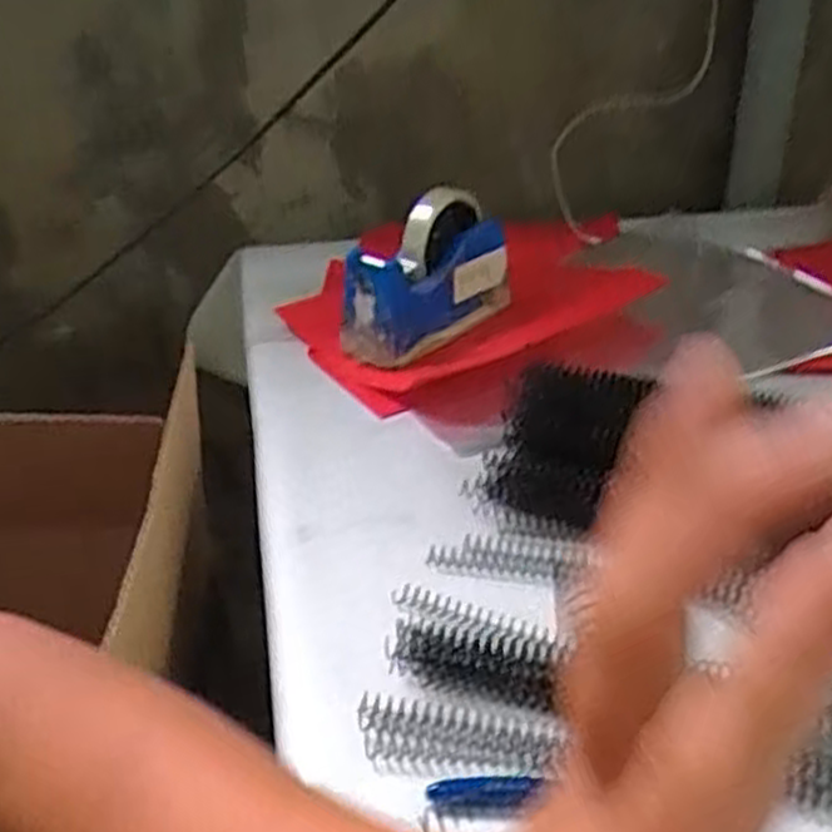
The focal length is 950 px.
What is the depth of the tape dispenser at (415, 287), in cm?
77.7
